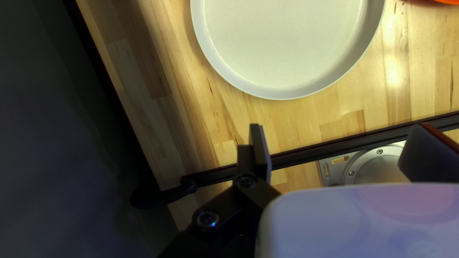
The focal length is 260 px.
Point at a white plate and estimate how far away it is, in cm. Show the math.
Position in the image: (287, 43)
Endpoints: (202, 50), (366, 50)
Size in the image = 366 − 202 = 164 px
Actual size ≈ 22.5 cm
Distance = focal length × actual size / size in the image = 260 × 22.5 / 164 = 35.7 cm
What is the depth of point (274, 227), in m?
0.07
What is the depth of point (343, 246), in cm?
6.3
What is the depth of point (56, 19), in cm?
43.0
